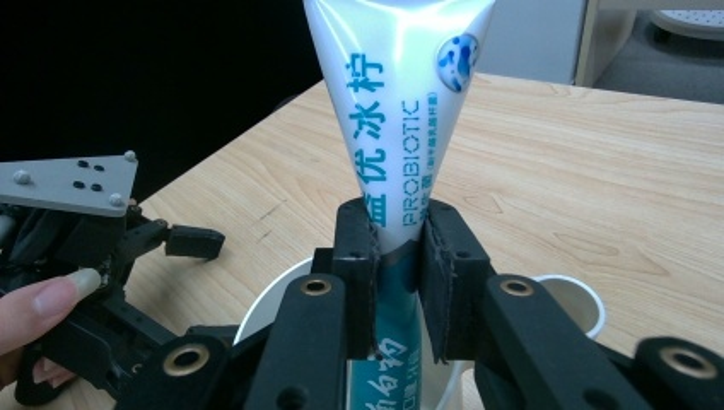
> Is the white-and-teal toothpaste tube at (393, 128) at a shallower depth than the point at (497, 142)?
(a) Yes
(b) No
(a)
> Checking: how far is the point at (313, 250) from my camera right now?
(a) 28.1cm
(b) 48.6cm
(a)
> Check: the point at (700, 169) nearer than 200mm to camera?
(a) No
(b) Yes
(a)
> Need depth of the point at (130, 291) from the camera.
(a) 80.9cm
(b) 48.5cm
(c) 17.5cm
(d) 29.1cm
(d)
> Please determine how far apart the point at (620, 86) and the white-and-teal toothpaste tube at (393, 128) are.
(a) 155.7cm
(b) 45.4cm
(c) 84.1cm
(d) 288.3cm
(a)
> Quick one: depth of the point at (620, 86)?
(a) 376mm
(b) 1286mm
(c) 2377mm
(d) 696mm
(b)
